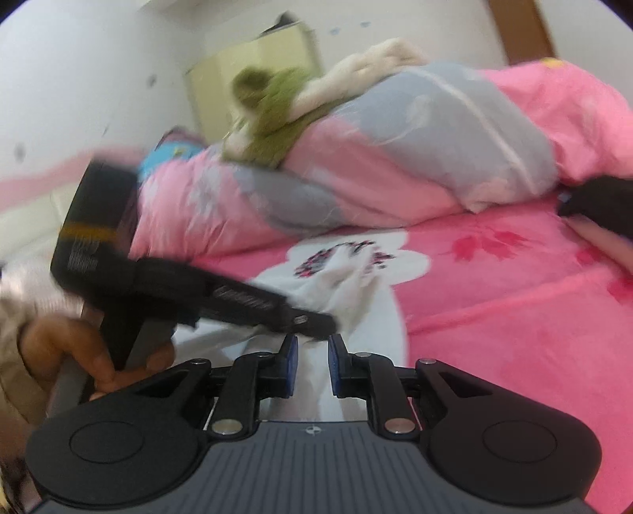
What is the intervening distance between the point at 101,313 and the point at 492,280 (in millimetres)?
326

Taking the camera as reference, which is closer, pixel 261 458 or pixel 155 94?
pixel 261 458

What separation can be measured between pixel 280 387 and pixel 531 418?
7.4 cm

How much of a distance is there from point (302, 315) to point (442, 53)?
270.1 cm

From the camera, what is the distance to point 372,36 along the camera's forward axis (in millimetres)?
1890

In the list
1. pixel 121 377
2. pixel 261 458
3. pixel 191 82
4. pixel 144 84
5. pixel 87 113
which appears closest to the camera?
pixel 261 458

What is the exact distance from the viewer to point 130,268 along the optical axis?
118 millimetres

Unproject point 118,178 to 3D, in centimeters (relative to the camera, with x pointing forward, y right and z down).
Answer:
(12.9, -10.5, -5.0)

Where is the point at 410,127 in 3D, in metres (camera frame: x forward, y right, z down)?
(0.374, 0.139, -0.205)

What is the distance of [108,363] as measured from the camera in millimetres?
129

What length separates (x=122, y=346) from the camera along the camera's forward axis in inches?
5.51

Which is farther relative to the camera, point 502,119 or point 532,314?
point 502,119

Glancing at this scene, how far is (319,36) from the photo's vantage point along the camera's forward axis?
197.6cm

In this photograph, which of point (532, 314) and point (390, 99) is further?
point (390, 99)

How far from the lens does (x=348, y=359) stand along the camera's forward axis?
100mm

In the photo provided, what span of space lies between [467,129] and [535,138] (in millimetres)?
125

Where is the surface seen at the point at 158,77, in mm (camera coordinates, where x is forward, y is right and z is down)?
(1641, -1169, -1455)

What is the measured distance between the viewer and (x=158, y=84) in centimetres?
166.3

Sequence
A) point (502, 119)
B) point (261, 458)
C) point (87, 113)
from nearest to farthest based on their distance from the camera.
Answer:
1. point (261, 458)
2. point (502, 119)
3. point (87, 113)

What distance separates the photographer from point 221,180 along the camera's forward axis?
0.518 metres

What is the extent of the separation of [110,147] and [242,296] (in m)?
1.802

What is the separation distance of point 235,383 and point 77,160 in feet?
5.480

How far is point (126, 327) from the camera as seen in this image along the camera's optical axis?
0.143 metres
